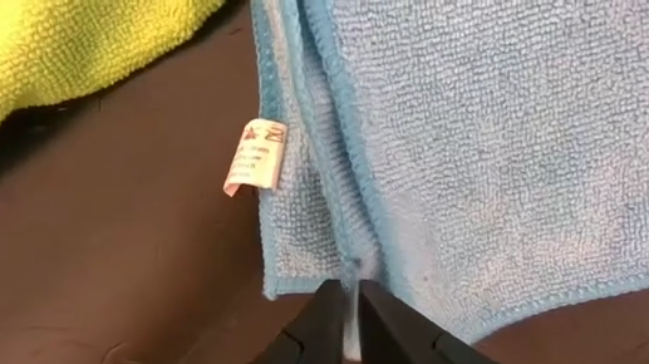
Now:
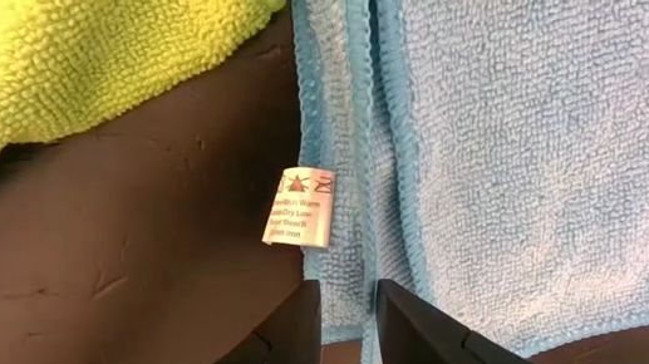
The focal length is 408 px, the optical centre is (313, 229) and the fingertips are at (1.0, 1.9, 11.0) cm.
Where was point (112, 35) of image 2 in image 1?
[102, 15]
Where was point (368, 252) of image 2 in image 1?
[323, 205]
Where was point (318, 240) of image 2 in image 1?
[265, 180]
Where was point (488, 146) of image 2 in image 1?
[426, 101]
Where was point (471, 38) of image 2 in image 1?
[397, 1]
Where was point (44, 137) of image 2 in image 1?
[50, 96]
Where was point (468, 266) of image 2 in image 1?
[425, 223]
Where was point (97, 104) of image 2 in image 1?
[93, 73]
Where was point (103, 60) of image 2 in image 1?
[96, 36]
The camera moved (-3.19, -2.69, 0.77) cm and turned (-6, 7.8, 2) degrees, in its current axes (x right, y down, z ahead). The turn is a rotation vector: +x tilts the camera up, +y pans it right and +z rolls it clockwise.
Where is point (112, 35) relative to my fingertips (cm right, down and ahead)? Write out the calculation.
Match in image 1: (102, 15)
Lens distortion: small
With the camera's turn undone = (102, 15) rotated by (6, -7.8, -2) degrees = (-2, -56)
Shift in x = -2 - 112 = -114 px
Pixels from centre = -2 - 313 = -315 px
Depth = (focal length * move right - pixels from centre * move ahead) / shift = (408 * (-3.19) - (-315) * 0.77) / (-114) = (-1301.52 - (-242.55)) / (-114) = -1058.97 / (-114) = 9.3 cm
Right of the camera = (x - centre x) * depth / focal length = (112 - 313) * 9.3 / 408 = -4.6 cm
Down from the camera = (y - centre y) * depth / focal length = (35 - 229) * 9.3 / 408 = -4.4 cm
Offset = (right, down, depth) - fingertips = (-4.6, -4.4, 9.3) - (1.0, 1.9, 11.0) = (-5.6, -6.3, -1.7) cm
Would the fingertips close on that exact spot? no
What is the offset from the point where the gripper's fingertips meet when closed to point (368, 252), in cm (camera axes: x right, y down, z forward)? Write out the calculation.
Match in image 1: (323, 205)
Lens distortion: small
With the camera's turn undone = (323, 205) rotated by (6, -7.8, -2) degrees = (265, 162)
Shift in x = 265 - 368 = -103 px
Pixels from centre = 265 - 313 = -48 px
Depth = (focal length * move right - pixels from centre * move ahead) / shift = (408 * (-3.19) - (-48) * 0.77) / (-103) = (-1301.52 - (-36.96)) / (-103) = -1264.56 / (-103) = 12.3 cm
Right of the camera = (x - centre x) * depth / focal length = (368 - 313) * 12.3 / 408 = 1.7 cm
Down from the camera = (y - centre y) * depth / focal length = (252 - 229) * 12.3 / 408 = 0.7 cm
Offset = (right, down, depth) - fingertips = (1.7, 0.7, 12.3) - (1.0, 1.9, 11.0) = (0.7, -1.2, 1.3) cm
Would the fingertips close on that exact spot? no
